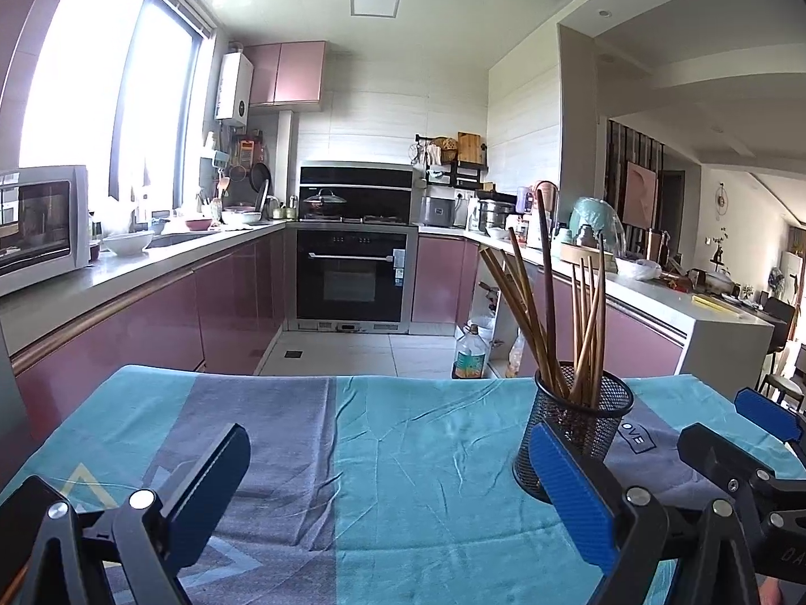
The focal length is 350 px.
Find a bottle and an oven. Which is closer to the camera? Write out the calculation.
Bottle: pixel (471, 347), depth ≈ 184.4 cm
Oven: pixel (352, 280), depth ≈ 240.9 cm
Comparison: 184.4 < 240.9
Closer: bottle
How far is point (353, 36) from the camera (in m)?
1.937
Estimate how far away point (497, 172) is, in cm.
246.3
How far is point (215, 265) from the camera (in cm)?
113.7
